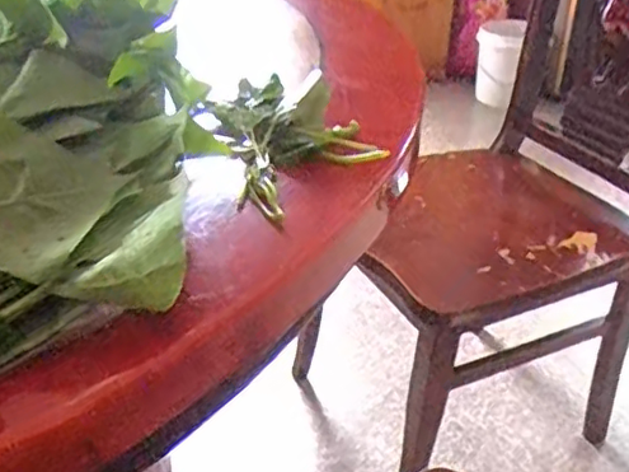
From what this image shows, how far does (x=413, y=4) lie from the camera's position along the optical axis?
2.56 metres

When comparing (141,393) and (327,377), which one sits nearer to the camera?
(141,393)

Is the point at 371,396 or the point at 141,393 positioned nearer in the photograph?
the point at 141,393

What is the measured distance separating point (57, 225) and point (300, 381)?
3.584ft

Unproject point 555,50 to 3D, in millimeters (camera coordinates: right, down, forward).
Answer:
(391, -301, 1190)

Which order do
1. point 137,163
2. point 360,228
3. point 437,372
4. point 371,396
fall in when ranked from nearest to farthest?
point 137,163 → point 360,228 → point 437,372 → point 371,396

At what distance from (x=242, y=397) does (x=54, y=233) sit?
98.2 centimetres

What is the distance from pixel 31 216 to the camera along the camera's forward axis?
32.8 centimetres

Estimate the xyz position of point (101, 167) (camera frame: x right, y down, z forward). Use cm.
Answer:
(-10.4, -3.3, 35.4)

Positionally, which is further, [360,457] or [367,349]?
[367,349]

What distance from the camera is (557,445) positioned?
1.28 m

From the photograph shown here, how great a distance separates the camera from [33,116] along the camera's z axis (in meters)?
0.35

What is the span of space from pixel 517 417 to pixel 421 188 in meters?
0.48

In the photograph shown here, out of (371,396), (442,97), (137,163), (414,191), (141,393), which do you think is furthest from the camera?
(442,97)

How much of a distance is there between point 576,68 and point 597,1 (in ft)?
0.34

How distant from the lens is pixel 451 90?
245.8 centimetres

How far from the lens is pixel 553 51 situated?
1196 mm

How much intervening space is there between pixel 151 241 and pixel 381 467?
3.360 feet

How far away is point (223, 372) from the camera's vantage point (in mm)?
356

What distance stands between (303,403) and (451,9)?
1740 millimetres

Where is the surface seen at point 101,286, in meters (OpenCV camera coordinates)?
(-0.092, 0.022, 0.314)

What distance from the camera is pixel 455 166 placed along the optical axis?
1.26 metres

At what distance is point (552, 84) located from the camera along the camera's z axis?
1202 mm
